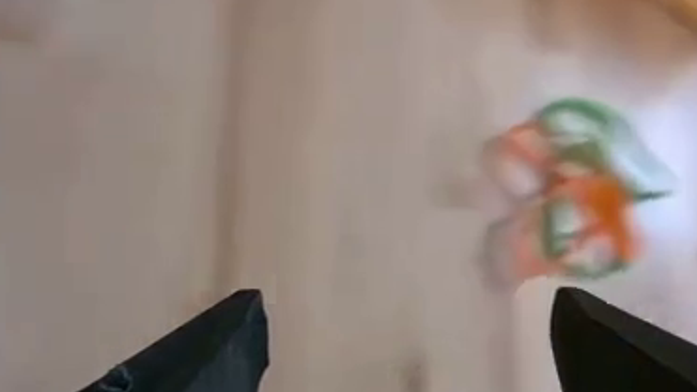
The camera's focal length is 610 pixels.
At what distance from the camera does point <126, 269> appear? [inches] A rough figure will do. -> 7 inches.
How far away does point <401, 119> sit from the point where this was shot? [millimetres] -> 238 millimetres.
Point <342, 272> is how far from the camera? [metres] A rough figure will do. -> 0.20 metres.
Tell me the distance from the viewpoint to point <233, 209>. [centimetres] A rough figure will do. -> 19 centimetres.
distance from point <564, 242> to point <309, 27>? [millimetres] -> 137 millimetres.
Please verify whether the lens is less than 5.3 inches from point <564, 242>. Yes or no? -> No.
